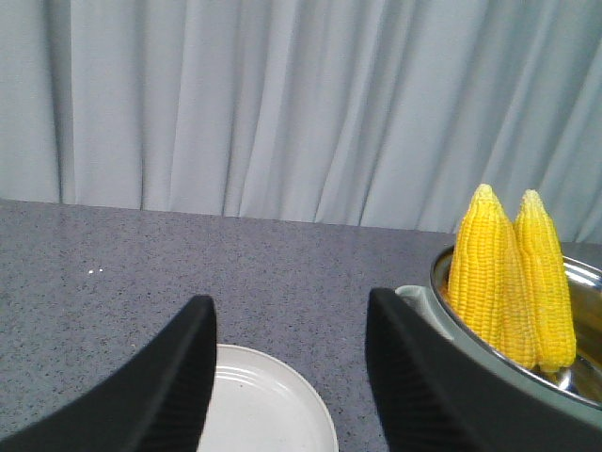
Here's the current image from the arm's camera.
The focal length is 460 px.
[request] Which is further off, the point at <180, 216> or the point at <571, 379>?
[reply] The point at <180, 216> is deeper.
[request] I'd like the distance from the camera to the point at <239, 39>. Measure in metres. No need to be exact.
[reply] Its depth is about 0.67m.
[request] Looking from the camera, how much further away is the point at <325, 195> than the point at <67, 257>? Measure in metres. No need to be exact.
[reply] Just about 0.18m.
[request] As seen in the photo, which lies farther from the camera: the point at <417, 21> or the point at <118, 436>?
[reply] My answer is the point at <417, 21>.
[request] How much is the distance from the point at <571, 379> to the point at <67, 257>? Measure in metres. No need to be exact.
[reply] The distance is about 0.59m.
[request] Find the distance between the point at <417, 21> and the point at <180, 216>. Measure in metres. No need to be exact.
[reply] Best guess: 0.47m.
